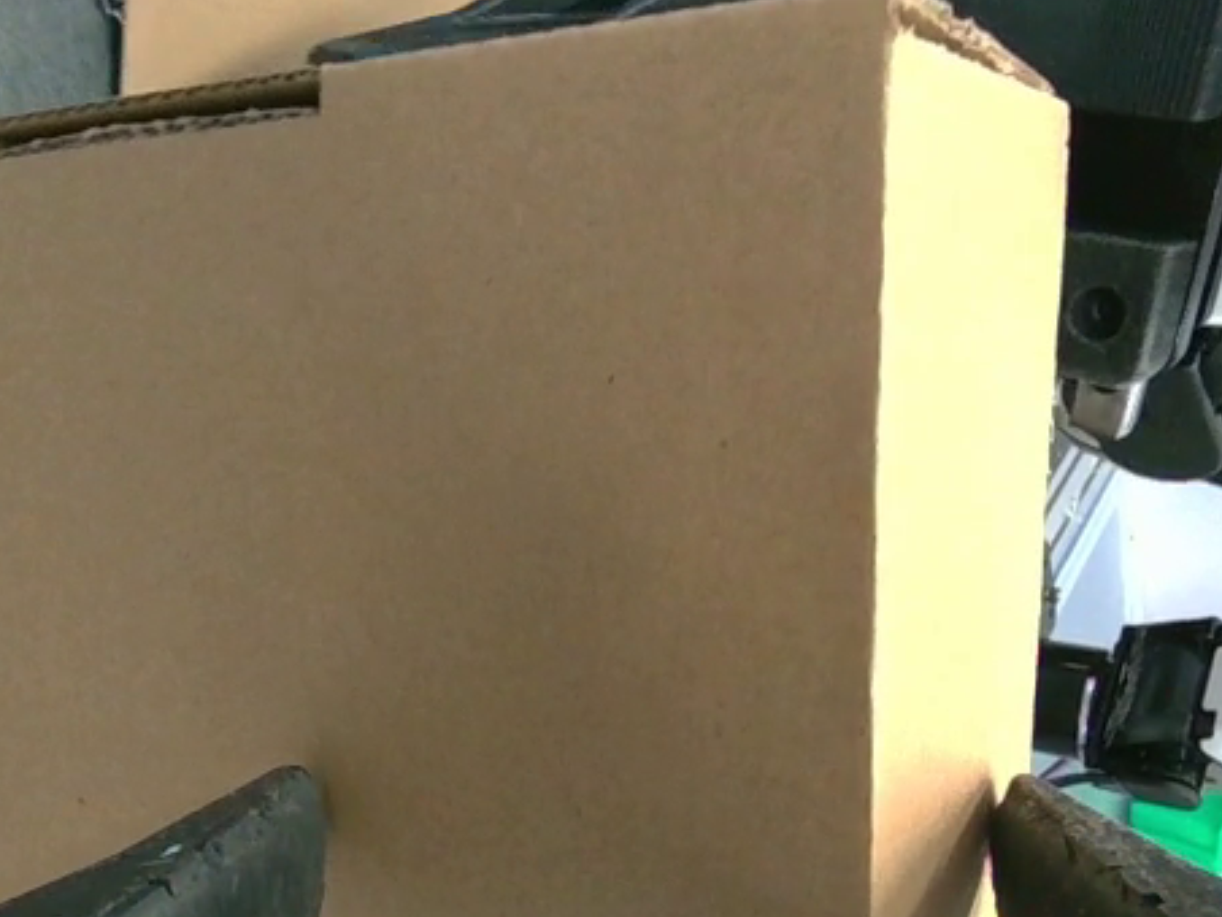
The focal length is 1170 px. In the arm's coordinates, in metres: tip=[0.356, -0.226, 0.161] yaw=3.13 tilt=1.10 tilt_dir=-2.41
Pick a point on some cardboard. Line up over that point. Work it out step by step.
Cardboard: pixel (431, 404)
Going straight down, the gripper lands at: (649, 772)
Error right in the picture ≈ -0.021 m
Error up in the picture ≈ 0.047 m
Picture right, in the arm's axes = (cos(yaw), sin(yaw)) = (cos(3.13), sin(3.13)) = (-1.000, 0.012)
Picture up, in the arm's axes = (-sin(yaw), cos(yaw)) = (-0.012, -1.000)
Move = error right × picture right + error up × picture up = -0.021 × (-1.000, 0.012) + 0.047 × (-0.012, -1.000) = (0.020, -0.047) m
New position = tip + move = (0.356, -0.226) + (0.020, -0.047) = (0.376, -0.273) m
Distance to move = √(0.020² + (-0.047)²) = 0.051 m
Lined up to begin with (within 0.02 m)? 0.051 ≥ 0.02, so no
